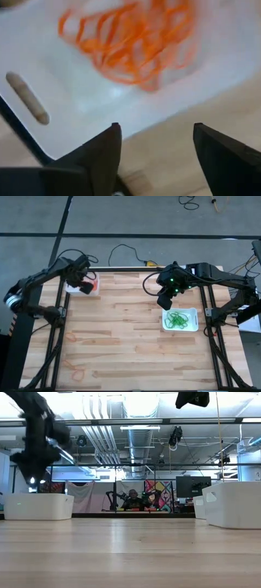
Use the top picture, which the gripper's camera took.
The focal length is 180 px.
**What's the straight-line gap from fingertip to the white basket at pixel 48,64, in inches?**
Roughly 6.8 inches

